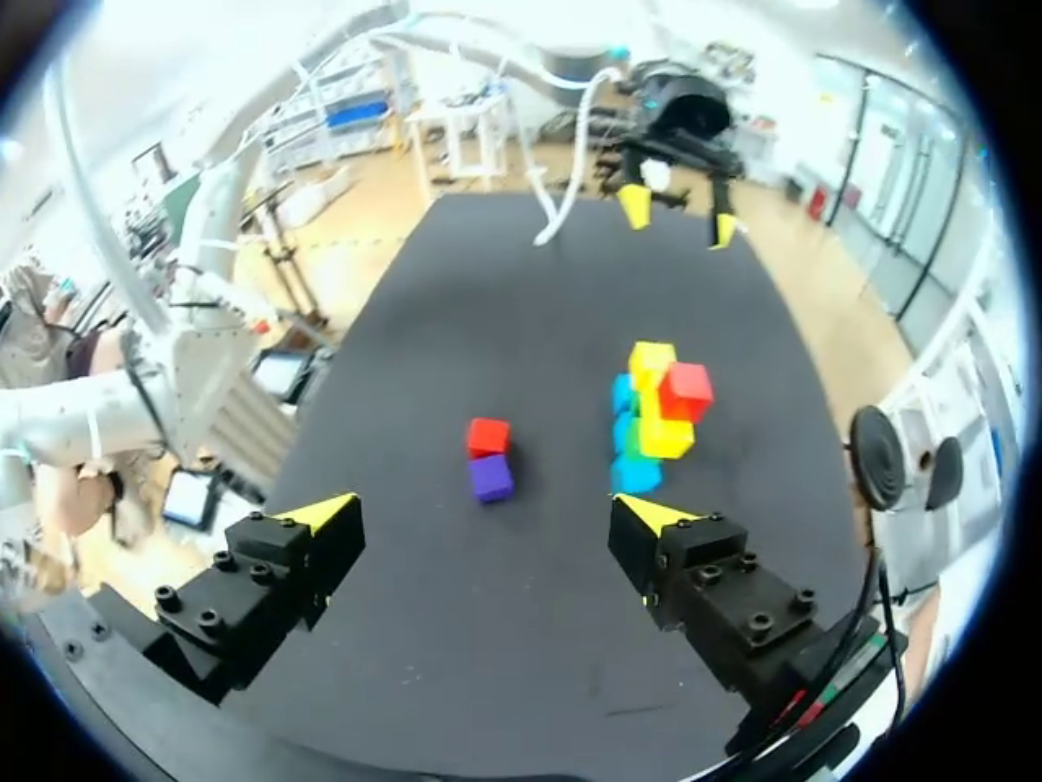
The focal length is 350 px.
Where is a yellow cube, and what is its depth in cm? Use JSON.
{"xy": [653, 357], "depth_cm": 26.1}
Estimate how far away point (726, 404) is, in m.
0.328
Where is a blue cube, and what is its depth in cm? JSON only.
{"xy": [635, 473], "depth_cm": 26.4}
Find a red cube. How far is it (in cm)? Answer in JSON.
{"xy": [686, 391], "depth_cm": 20.4}
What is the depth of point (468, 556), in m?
0.257
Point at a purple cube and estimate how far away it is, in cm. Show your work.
Location: (490, 473)
Opposite edges: (487, 456), (496, 501)
Span in the image = √((496 − 487)² + (501 − 456)²) = 46 px
True span ≈ 3.9 cm
Distance = focal length × true span / span in the image = 350 × 3.9 / 46 = 29.7 cm
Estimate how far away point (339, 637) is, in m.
0.207
